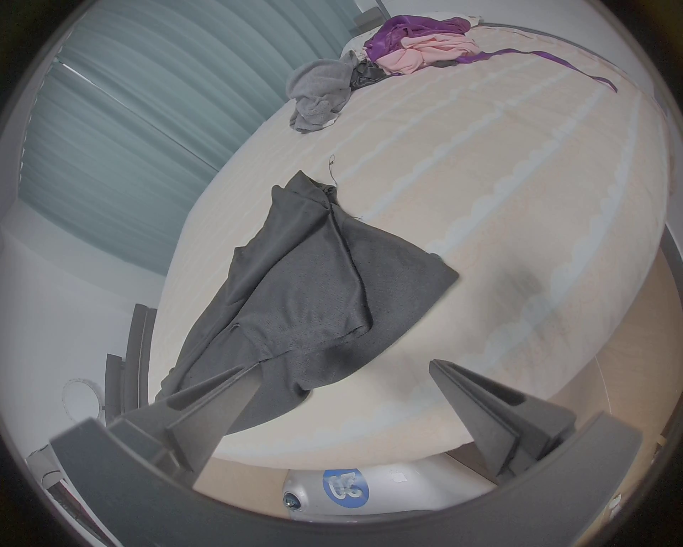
Tell me the distance from the camera to pixel x=245, y=227. Give it in centimetres. -> around 32.1 centimetres
Pixel x=287, y=204 is how far from the camera in centimetres? -> around 20.3 centimetres
Checking: how far is pixel x=399, y=256 from my camera right now in centimetres? -> around 13.2 centimetres
Quick one: depth of pixel x=505, y=244 in centimetres? -> around 10.0 centimetres
